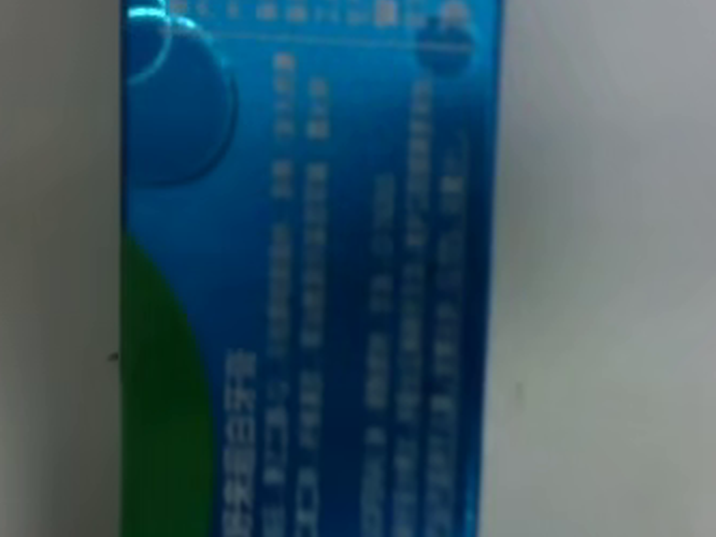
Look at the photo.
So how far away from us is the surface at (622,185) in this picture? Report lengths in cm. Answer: 17.8 cm
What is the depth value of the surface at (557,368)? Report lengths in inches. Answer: 7.1 in
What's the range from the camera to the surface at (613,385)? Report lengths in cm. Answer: 18.0 cm
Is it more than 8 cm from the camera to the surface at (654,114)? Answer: yes
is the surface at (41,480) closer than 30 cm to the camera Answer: yes
